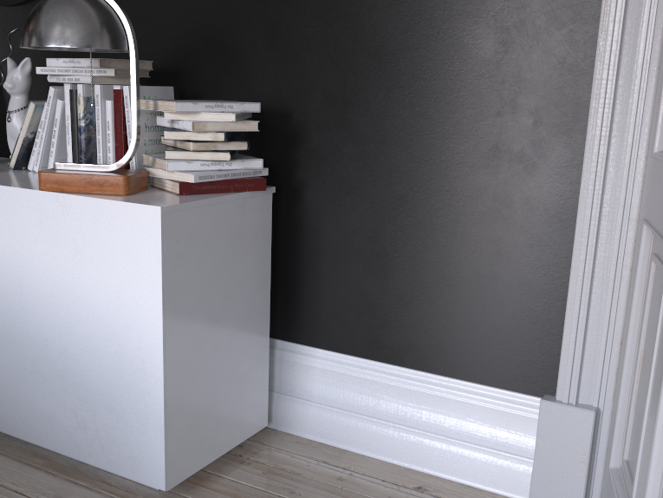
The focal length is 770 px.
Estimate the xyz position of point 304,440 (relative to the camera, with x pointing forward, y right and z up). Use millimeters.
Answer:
(2672, -94, -670)

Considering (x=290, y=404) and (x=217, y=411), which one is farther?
(x=290, y=404)

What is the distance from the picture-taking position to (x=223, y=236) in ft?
7.54

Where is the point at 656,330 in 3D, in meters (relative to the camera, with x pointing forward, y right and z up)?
(1.76, 0.73, -0.18)

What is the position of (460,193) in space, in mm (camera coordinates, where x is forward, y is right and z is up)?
(2320, 385, 164)

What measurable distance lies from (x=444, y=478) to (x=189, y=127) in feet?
4.44

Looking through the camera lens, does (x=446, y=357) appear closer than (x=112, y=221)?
No

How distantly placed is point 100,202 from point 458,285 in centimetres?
109

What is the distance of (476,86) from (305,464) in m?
1.30

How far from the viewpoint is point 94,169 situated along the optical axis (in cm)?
228

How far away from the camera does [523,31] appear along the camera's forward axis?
7.08 ft

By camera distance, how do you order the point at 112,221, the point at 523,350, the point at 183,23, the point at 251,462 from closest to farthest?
the point at 112,221 → the point at 523,350 → the point at 251,462 → the point at 183,23

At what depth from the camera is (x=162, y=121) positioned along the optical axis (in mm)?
2440

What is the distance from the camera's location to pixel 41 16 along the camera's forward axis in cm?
209

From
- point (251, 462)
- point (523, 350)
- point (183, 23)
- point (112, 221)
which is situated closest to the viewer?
point (112, 221)

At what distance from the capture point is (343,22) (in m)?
2.41

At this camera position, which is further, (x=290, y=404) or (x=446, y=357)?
(x=290, y=404)

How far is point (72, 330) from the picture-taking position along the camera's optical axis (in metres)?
2.28

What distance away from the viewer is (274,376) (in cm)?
274

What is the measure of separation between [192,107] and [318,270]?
700 millimetres

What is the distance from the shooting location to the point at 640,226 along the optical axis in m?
2.04

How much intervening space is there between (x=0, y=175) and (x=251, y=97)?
2.91 feet

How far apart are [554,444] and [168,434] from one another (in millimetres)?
1124
